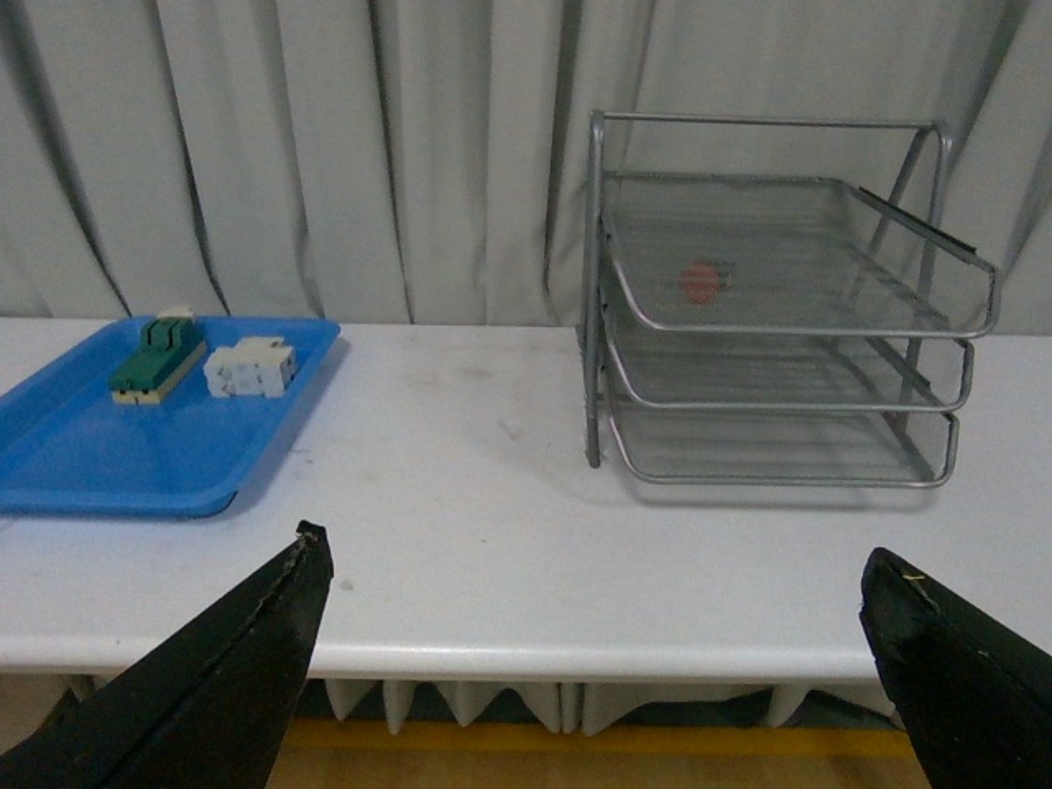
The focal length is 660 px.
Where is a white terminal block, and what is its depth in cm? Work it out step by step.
Location: (252, 365)
Opposite edges: (204, 368), (296, 368)
Apparent size = 296 − 204 = 92 px
Physical size ≈ 8.4 cm
Depth = focal length × physical size ÷ apparent size = 660 × 8.4 ÷ 92 = 60.3 cm
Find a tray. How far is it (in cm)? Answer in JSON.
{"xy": [99, 454], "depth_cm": 55.8}
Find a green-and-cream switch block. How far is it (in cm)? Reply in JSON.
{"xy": [156, 359], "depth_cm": 63.7}
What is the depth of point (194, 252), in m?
0.729
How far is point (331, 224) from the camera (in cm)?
70.5
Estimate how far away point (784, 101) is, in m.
0.632
